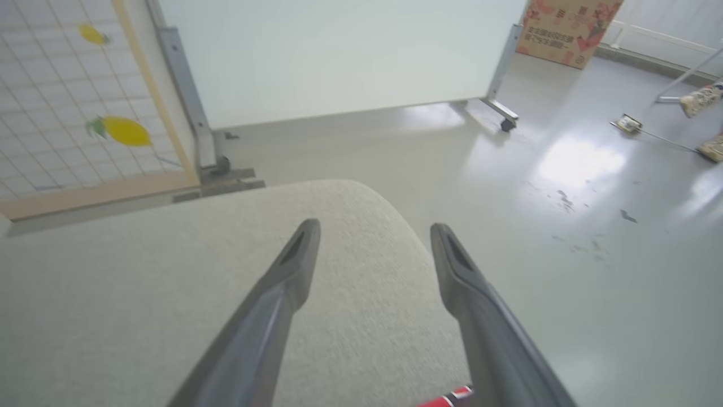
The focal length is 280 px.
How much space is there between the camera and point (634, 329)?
2.106 feet

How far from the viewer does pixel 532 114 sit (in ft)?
4.363

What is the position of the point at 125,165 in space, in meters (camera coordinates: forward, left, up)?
(0.706, 0.614, 0.093)

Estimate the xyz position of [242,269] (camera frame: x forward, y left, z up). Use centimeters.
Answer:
(25.8, 11.0, -6.4)

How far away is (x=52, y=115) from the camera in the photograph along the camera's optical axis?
572 millimetres

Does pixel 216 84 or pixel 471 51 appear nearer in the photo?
pixel 216 84

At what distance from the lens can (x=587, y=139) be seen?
120.4 centimetres

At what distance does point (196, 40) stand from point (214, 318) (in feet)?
2.602

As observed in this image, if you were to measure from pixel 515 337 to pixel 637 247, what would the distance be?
1.096 m

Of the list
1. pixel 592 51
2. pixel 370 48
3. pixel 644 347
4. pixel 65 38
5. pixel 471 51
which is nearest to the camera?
pixel 65 38

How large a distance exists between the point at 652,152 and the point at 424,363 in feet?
5.198

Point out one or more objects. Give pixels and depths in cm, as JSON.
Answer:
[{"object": "cardboard box", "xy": [570, 22], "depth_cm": 168.2}]

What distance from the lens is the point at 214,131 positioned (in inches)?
36.06

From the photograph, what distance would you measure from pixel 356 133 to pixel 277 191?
0.821 m

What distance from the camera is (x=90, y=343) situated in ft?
0.646

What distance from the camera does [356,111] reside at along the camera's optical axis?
1.059 metres

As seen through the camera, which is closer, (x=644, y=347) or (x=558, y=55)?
(x=644, y=347)

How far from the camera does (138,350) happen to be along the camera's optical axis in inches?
7.76
